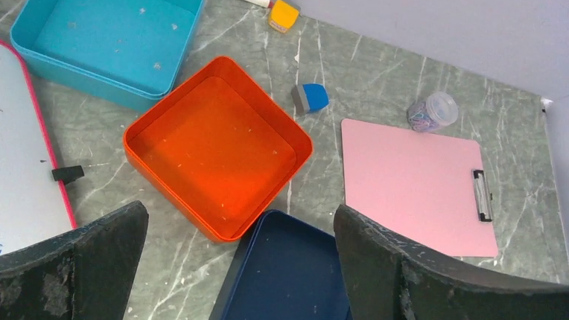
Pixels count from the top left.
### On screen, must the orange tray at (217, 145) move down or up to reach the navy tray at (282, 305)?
Down

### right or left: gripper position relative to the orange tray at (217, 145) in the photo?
Right

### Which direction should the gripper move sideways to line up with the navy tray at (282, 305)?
Right

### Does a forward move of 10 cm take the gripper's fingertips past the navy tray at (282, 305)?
Yes

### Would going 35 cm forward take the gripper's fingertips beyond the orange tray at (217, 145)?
Yes

